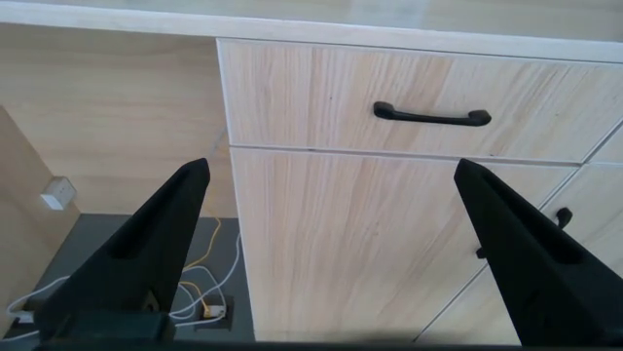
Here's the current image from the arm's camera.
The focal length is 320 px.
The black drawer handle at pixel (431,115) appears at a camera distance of 342 millimeters.
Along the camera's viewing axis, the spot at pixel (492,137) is 366 millimeters out.
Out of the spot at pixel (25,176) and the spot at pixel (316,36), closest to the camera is the spot at pixel (316,36).
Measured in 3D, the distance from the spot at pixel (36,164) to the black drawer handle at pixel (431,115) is 1267 millimeters.
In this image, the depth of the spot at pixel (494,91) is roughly 322 millimeters.
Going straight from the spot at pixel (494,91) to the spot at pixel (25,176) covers 1311 millimeters.
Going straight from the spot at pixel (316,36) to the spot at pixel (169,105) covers 801 millimeters.
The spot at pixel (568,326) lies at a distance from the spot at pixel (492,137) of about 332 millimeters.
